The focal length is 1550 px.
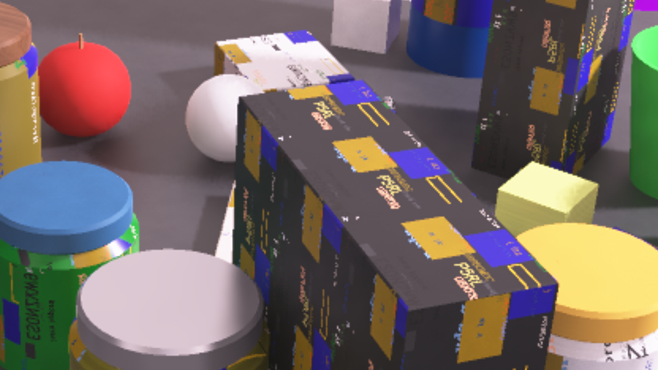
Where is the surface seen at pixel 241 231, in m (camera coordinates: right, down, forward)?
(-0.039, 0.021, 0.691)

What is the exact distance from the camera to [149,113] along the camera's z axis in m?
1.072

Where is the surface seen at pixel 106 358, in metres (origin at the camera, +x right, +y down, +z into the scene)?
(-0.091, 0.071, 0.627)

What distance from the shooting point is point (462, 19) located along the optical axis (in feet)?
3.704

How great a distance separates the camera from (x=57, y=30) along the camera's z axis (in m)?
1.183

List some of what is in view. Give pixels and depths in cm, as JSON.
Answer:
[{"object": "box", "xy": [559, 27], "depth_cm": 95.8}, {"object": "ball", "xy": [217, 114], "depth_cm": 98.3}]

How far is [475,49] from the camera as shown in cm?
114.0

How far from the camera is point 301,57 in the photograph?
3.595 ft

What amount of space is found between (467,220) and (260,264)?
119 mm

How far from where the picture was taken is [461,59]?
1.144 meters

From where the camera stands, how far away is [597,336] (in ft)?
2.046

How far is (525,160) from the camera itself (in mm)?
1008
